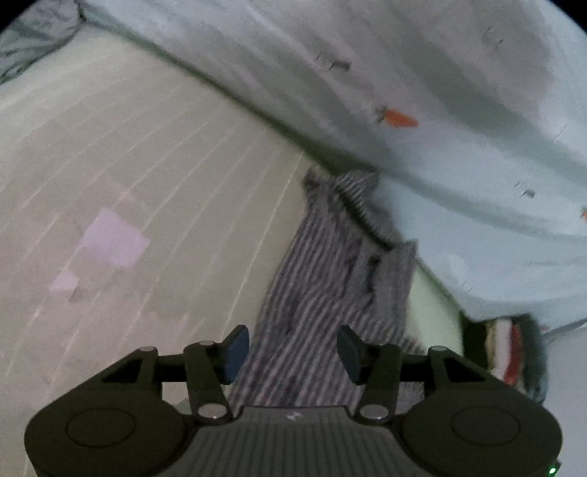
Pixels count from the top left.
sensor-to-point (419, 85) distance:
32 cm
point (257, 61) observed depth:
34 cm
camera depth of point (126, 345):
17 cm
